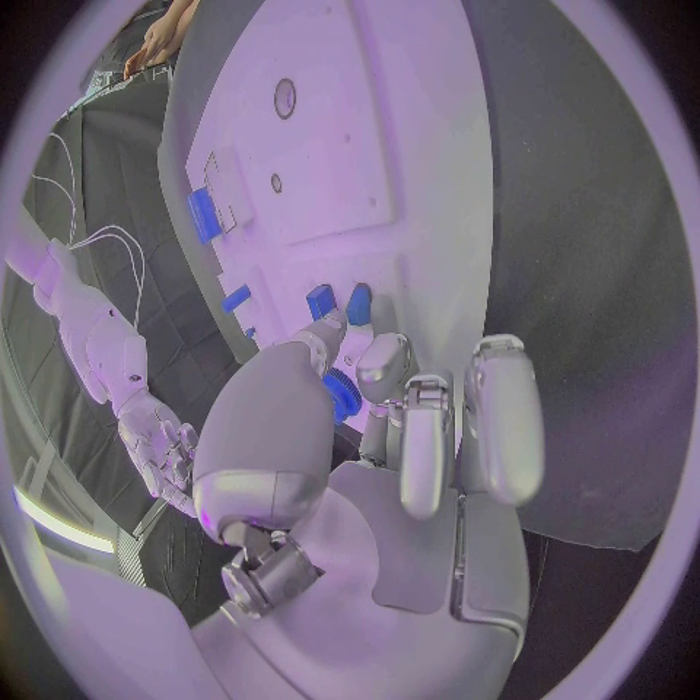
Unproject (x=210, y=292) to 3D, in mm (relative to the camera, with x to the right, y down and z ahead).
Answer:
(-408, -135, 468)

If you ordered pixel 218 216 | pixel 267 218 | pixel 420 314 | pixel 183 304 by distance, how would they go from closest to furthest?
pixel 420 314 < pixel 267 218 < pixel 218 216 < pixel 183 304

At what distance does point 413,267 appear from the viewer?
10.9 cm

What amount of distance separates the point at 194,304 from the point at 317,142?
4.789 ft

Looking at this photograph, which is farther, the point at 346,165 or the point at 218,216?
the point at 218,216

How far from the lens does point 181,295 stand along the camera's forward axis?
40.10 inches

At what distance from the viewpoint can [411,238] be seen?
101mm

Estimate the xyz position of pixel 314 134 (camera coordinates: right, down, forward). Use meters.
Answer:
(-0.024, -0.106, 0.091)

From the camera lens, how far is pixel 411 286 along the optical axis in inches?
4.54

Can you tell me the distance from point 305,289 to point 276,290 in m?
0.057

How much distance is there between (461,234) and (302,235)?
112 mm

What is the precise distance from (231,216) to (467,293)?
8.64 inches

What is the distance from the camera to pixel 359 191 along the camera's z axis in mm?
98

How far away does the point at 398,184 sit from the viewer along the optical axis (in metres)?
0.088

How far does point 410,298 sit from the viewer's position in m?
0.120

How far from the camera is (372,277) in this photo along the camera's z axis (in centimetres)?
12.6

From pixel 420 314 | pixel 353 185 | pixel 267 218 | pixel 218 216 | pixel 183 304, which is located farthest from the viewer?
pixel 183 304

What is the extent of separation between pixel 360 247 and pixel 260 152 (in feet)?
0.372

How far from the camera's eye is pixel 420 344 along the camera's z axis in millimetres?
134

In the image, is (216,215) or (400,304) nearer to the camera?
(400,304)

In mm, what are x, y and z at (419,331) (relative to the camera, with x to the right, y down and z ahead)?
(45, -11, 129)

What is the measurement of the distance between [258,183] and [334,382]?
17.6cm

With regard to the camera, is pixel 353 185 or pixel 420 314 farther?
pixel 420 314
